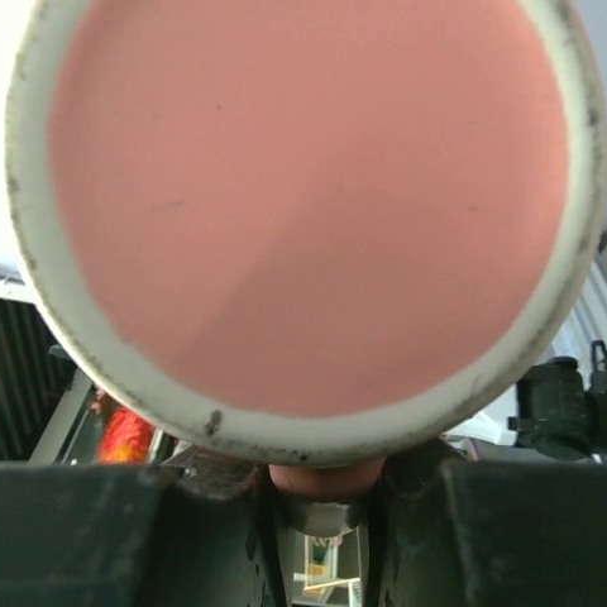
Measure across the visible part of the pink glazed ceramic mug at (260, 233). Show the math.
Actual span ≈ 7.9 cm
Endpoints: (17, 233), (597, 233)
Apparent span = 597 - 17 = 580 px
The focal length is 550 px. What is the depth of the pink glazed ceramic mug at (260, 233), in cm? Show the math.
Depth = focal length * actual span / apparent span = 550 * 7.9 / 580 = 7.5 cm
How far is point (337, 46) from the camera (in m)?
0.072
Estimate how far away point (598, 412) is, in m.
0.526
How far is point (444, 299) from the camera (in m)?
0.074
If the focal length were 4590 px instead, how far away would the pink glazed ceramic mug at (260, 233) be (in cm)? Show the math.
Depth = focal length * actual span / apparent span = 4590 * 7.9 / 580 = 62.5 cm
